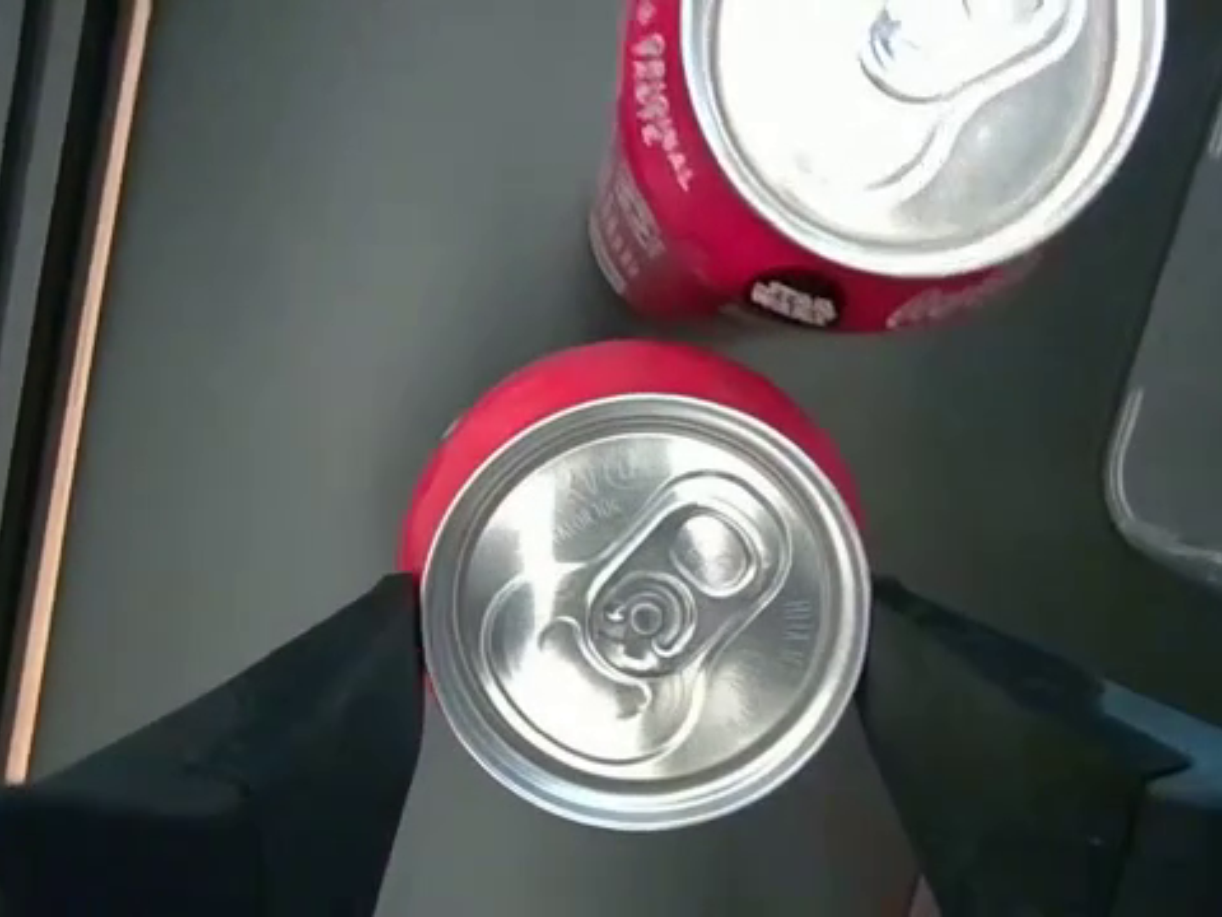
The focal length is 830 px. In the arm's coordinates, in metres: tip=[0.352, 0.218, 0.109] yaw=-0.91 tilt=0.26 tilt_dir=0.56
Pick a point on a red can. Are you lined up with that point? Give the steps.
Red can: pixel (637, 612)
Spot straight below the gripper: (658, 611)
Error right in the image ≈ -0.004 m
Error up in the image ≈ 0.004 m
Image right, in the arm's axes = (cos(yaw), sin(yaw)) = (cos(-0.91), sin(-0.91)) = (0.614, -0.790)
Image up, in the arm's axes = (-sin(yaw), cos(yaw)) = (0.790, 0.614)
Move = error right * image right + error up * image up = -0.004 * (0.614, -0.790) + 0.004 * (0.790, 0.614) = (0.001, 0.006) m
Goal = tip + move = (0.352, 0.218) + (0.001, 0.006) = (0.353, 0.224) m
Distance to move = sqrt(0.001^2 + 0.006^2) = 0.006 m
Lined up (within 0.02 m)? 0.006 < 0.02, so yes
